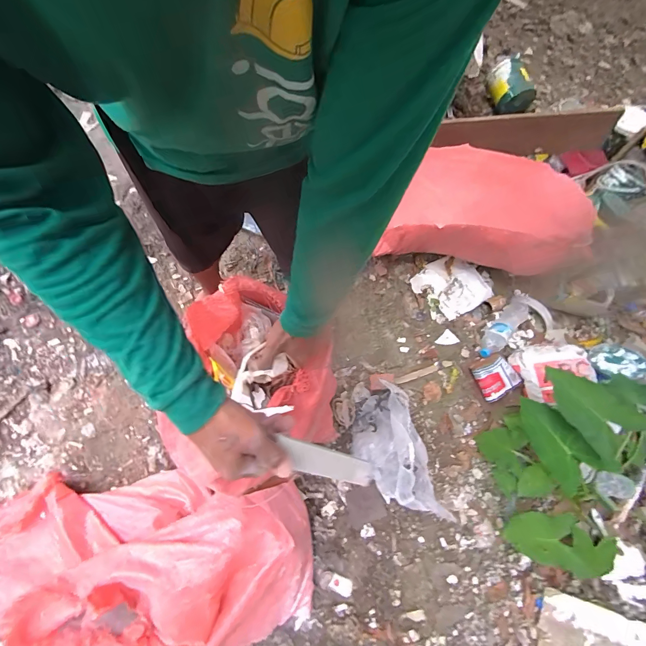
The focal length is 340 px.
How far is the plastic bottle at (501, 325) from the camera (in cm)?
127.2
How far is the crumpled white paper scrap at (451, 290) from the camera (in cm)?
134.5
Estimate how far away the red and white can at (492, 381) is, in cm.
119.1
